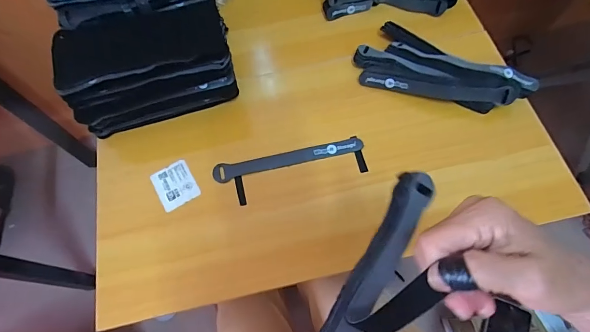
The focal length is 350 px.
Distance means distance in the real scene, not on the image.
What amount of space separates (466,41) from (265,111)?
341 millimetres

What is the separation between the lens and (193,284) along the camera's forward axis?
0.419 meters

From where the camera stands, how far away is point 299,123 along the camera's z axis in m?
0.499

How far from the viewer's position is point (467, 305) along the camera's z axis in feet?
0.735

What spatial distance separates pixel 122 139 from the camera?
0.484 m

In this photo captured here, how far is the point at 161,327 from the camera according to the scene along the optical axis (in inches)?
34.71

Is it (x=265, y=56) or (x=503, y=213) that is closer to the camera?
(x=503, y=213)

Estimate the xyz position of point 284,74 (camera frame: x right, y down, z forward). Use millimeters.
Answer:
(-17, -141, 537)

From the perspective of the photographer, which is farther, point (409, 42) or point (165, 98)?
point (409, 42)

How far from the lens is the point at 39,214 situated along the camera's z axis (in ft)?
3.292

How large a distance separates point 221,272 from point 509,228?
0.321 meters

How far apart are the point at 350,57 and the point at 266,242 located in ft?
0.991

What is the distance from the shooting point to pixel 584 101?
1.133m

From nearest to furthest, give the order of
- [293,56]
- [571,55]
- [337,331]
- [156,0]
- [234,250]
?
[337,331]
[234,250]
[156,0]
[293,56]
[571,55]

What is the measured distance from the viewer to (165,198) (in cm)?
44.9

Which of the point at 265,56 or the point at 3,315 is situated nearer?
the point at 265,56

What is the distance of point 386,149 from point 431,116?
90mm

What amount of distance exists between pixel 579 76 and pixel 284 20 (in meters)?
1.108

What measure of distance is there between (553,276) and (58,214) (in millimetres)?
1173

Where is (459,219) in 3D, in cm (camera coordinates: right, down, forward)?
(9.8, 3.2, 21.0)

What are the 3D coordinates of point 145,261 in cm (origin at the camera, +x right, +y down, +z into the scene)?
(-18.2, 11.6, 42.4)

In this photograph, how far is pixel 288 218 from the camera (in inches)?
17.25

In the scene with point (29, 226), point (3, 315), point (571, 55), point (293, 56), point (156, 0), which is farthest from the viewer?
point (571, 55)
